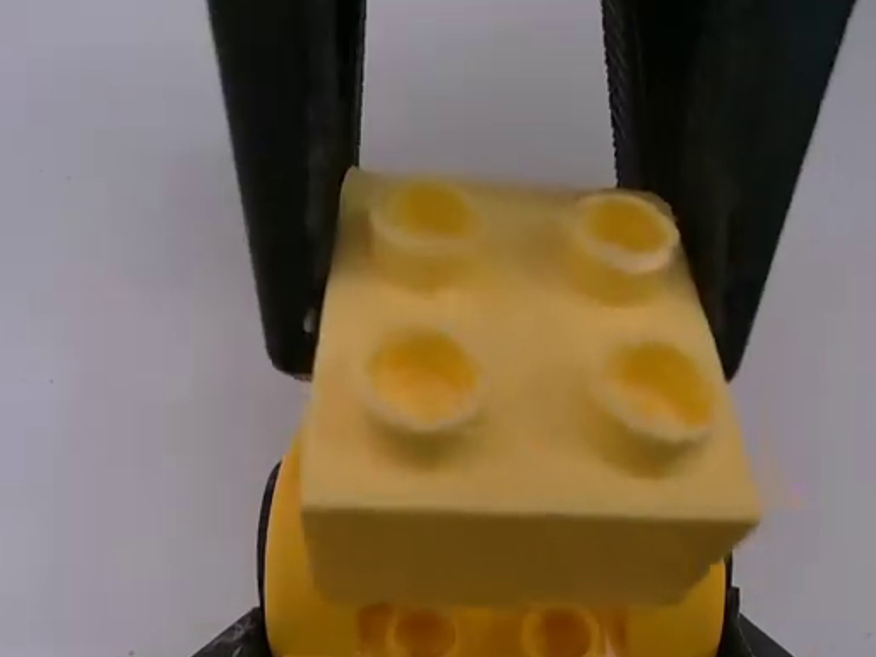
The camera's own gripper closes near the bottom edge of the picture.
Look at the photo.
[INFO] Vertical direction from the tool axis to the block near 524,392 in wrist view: up
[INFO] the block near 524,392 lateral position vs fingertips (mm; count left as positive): -3
